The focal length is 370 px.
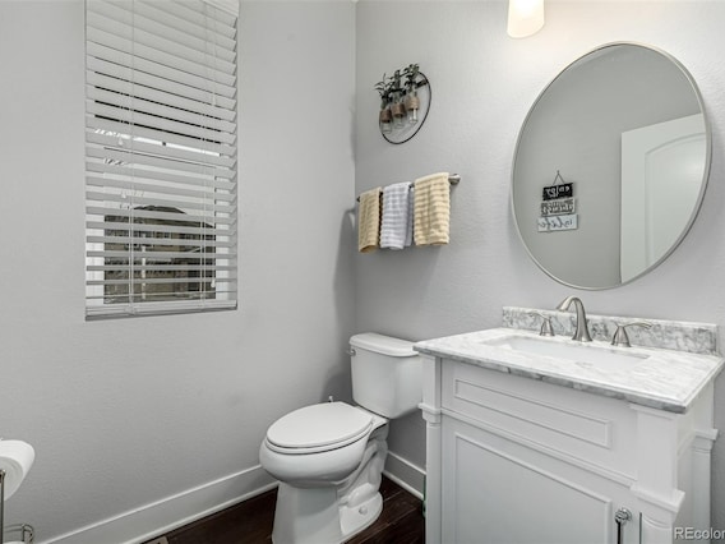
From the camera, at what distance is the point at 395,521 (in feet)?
5.19

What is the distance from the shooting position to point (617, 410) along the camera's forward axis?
772 millimetres

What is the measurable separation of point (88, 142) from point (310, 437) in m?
1.38

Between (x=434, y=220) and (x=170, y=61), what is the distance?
4.25 feet

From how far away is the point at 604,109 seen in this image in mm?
1193

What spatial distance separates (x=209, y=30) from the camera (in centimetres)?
161

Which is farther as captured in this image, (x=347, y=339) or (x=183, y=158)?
(x=347, y=339)

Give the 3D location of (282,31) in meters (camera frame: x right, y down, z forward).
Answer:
(-0.40, -1.21, 1.83)

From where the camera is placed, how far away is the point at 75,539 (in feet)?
4.28

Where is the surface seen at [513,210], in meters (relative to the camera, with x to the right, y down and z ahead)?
(0.56, -0.23, 1.39)

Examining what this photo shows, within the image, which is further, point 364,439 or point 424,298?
point 424,298

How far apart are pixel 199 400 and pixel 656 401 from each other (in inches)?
62.1

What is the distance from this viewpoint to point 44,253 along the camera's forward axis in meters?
1.24

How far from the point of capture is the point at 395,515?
1.62 meters

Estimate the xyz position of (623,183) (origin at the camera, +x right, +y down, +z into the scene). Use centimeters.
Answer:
(80, -27, 115)

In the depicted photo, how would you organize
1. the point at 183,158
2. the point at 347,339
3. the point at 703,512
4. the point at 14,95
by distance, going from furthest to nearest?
the point at 347,339, the point at 183,158, the point at 14,95, the point at 703,512

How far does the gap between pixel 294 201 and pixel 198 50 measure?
768mm

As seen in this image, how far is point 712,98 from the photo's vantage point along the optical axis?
39.7 inches

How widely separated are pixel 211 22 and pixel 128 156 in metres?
0.73

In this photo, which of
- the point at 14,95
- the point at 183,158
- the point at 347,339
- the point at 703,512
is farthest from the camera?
the point at 347,339

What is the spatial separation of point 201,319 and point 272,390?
1.67 ft

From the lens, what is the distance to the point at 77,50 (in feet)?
4.25

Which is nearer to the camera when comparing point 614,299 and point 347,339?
point 614,299
